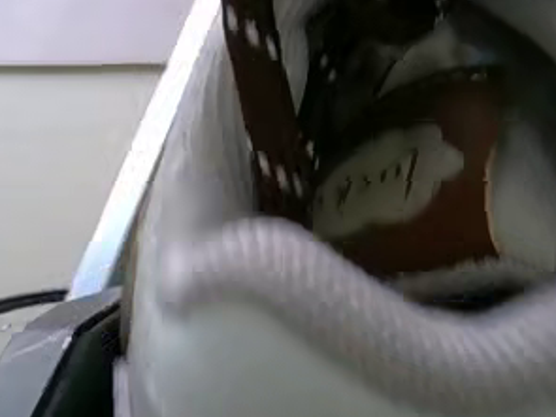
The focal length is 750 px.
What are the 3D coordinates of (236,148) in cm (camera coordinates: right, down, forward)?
(-0.4, -0.6, 7.1)

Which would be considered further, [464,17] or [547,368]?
[464,17]

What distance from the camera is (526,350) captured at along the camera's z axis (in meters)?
0.057

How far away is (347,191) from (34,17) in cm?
22.4

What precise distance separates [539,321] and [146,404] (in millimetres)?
34

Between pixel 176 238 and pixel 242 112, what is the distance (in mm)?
14

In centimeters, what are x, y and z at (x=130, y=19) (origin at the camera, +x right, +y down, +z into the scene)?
(-5.1, -6.6, 27.5)

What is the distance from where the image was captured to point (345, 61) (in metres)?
0.085

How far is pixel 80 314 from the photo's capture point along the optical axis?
0.082 meters

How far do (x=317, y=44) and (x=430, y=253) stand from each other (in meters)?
0.028

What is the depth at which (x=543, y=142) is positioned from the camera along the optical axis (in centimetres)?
7.3

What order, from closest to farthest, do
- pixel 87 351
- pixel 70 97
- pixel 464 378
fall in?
pixel 464 378 → pixel 87 351 → pixel 70 97

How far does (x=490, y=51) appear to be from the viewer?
7.5 cm

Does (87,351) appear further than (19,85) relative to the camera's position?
No

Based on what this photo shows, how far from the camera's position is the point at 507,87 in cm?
7.4

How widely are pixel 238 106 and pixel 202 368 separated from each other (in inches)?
1.00

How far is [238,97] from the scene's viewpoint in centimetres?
7.2

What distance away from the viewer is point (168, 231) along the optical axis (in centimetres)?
6.7

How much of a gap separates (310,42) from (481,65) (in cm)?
1.9

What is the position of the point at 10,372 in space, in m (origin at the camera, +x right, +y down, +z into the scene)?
(-0.025, 0.016, 0.072)

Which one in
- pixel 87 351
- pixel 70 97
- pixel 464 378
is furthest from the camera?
pixel 70 97

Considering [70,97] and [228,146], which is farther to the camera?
[70,97]

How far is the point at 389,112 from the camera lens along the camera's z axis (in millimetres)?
82
